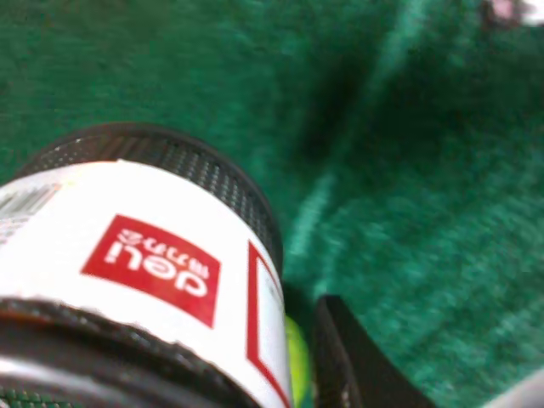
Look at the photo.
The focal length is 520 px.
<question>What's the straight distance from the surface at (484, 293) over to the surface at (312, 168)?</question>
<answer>14.3 cm</answer>
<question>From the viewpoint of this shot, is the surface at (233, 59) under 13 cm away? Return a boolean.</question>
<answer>false</answer>
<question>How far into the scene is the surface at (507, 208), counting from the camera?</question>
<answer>32.8 cm</answer>
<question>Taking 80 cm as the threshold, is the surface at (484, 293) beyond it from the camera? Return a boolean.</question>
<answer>false</answer>
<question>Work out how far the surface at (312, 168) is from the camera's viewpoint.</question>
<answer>31.9 cm</answer>
